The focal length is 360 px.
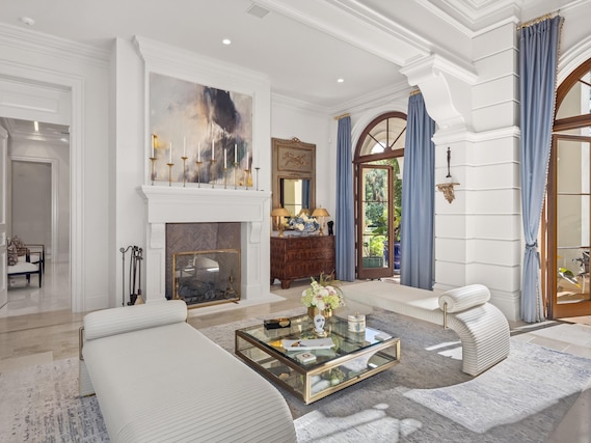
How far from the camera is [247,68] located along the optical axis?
5.12 meters

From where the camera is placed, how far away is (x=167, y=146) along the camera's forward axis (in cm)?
459

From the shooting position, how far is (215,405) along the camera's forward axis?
1.49 metres

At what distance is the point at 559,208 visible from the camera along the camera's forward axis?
4094 millimetres

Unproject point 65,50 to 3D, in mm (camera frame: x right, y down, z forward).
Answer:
(-2766, -2067, 4375)

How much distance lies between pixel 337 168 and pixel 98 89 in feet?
13.2

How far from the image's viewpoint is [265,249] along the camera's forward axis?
5.41 metres

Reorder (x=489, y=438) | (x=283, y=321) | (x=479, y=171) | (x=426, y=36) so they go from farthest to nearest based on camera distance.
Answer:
1. (x=479, y=171)
2. (x=426, y=36)
3. (x=283, y=321)
4. (x=489, y=438)

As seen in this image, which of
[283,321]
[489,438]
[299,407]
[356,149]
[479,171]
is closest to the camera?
[489,438]

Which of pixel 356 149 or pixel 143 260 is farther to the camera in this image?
pixel 356 149

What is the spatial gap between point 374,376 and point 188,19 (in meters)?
3.93

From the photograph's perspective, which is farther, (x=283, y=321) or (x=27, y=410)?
(x=283, y=321)

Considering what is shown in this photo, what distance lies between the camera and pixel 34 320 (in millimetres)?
4220

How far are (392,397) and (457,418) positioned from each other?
16.1 inches

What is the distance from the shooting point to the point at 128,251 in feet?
14.4

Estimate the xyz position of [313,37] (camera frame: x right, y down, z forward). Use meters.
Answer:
(0.21, -2.18, 4.24)

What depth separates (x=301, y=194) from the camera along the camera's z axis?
6710 millimetres

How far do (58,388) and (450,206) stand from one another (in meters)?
4.29

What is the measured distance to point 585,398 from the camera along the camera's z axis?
236 cm

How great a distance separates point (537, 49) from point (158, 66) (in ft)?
14.4

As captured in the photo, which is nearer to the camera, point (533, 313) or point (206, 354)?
point (206, 354)

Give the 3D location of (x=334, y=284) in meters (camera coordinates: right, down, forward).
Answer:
(0.34, 0.54, 3.06)

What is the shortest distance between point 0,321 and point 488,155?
19.7 feet
